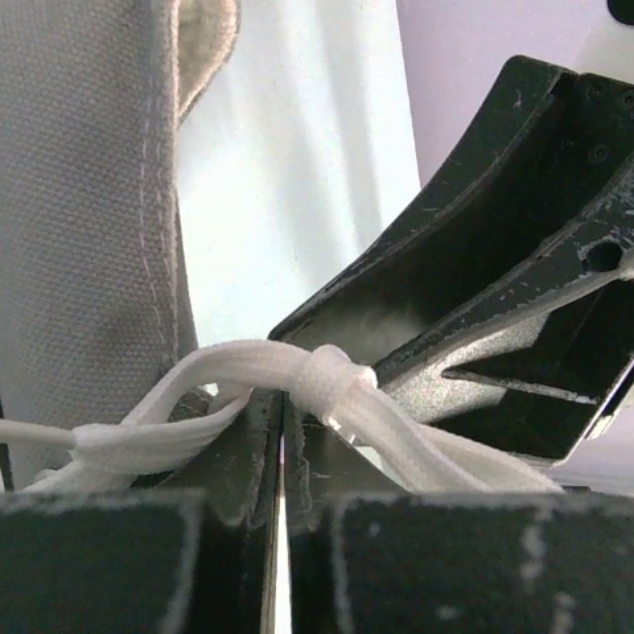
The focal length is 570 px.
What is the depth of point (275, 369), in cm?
10.1
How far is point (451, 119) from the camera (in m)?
0.578
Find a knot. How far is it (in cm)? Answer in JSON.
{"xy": [326, 375], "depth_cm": 10.0}
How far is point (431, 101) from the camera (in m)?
0.575
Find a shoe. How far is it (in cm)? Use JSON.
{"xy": [4, 105], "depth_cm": 8.4}
